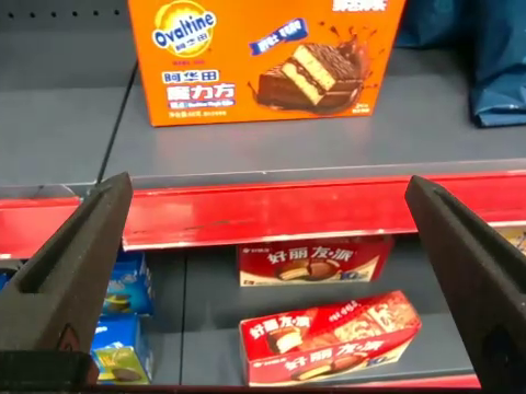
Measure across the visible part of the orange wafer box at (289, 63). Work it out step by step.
True size: about 17.2 cm
Opposite edges: (138, 63), (387, 63)
Size in pixels = 387 - 138 = 249 px
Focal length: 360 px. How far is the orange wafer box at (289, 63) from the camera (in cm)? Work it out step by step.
Depth = focal length * true size / size in pixels = 360 * 17.2 / 249 = 24.9 cm
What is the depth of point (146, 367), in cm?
48.1
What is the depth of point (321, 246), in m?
0.536
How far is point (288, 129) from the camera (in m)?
0.267
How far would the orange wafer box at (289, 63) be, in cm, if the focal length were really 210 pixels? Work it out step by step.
Depth = focal length * true size / size in pixels = 210 * 17.2 / 249 = 14.5 cm
